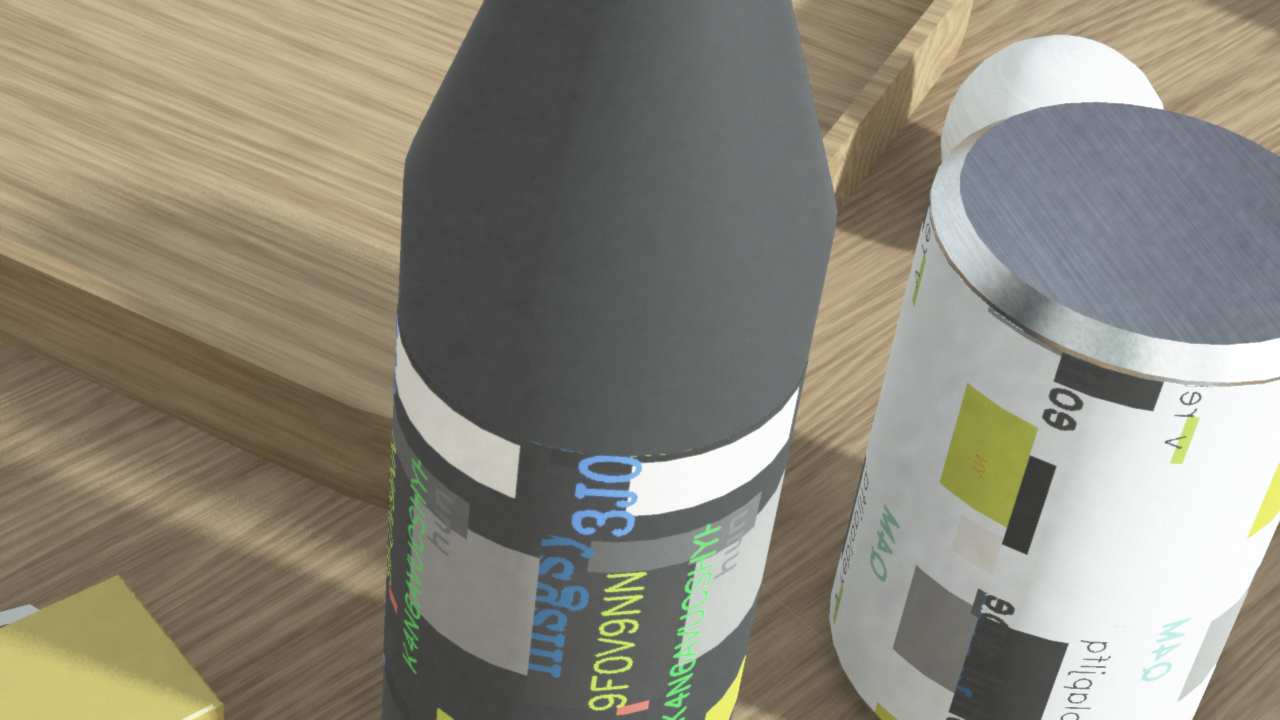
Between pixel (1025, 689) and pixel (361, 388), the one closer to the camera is pixel (1025, 689).
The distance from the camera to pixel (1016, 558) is 13.8 inches.
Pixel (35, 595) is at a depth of 15.8 inches.
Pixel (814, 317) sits 11.4 inches from the camera.
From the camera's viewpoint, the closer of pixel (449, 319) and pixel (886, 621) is pixel (449, 319).
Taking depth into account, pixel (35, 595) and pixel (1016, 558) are 7.4 inches apart.
